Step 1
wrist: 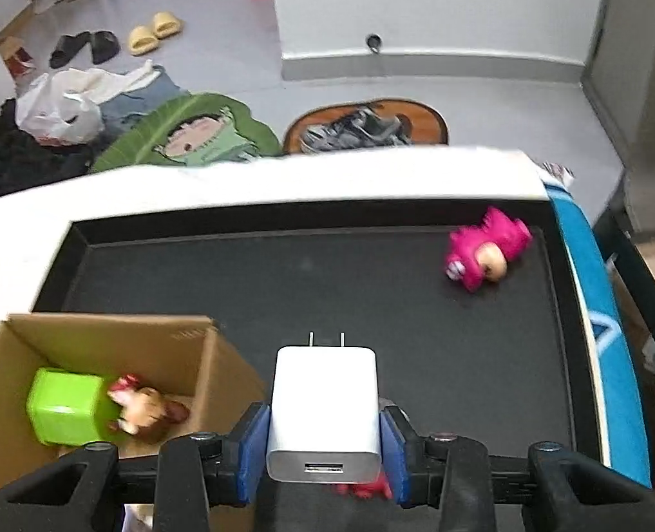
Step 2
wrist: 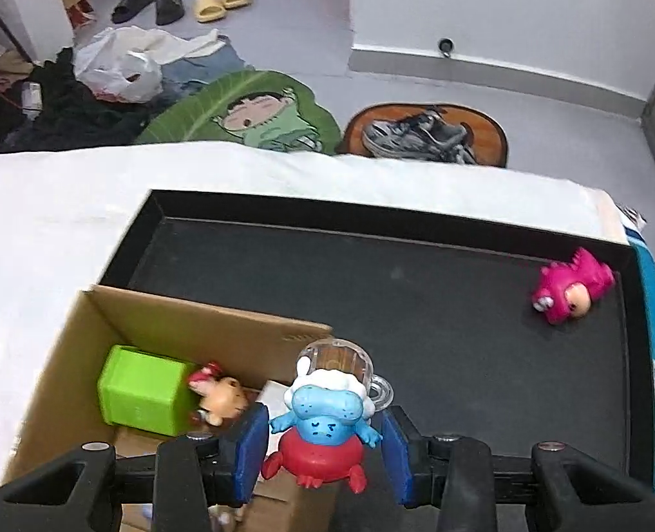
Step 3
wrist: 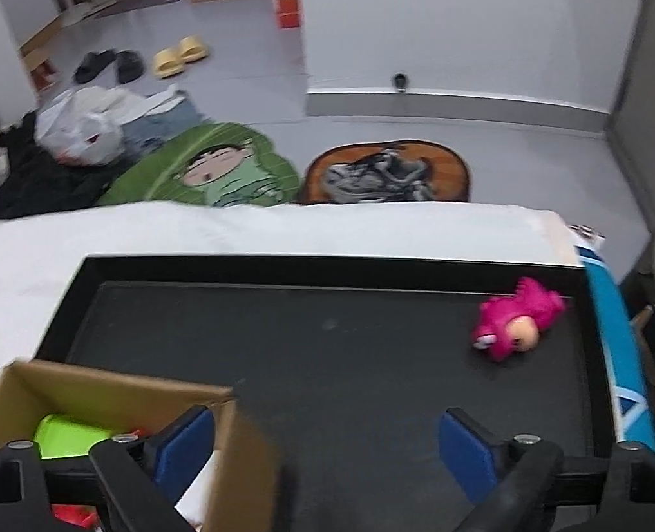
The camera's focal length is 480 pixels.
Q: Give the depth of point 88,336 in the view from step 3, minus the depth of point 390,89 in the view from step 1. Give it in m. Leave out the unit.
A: -0.93
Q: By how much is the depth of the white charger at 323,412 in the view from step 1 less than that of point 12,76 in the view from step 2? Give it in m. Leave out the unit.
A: 1.18
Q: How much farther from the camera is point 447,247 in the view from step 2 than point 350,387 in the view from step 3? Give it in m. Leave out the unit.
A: 0.06
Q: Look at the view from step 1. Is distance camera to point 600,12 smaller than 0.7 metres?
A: no
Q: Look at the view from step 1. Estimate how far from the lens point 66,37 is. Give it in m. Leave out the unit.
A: 1.67
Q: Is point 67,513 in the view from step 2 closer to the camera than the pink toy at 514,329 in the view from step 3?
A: yes
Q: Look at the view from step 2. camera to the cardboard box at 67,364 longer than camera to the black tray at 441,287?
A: no
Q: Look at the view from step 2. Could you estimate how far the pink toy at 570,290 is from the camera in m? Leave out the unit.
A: 0.32
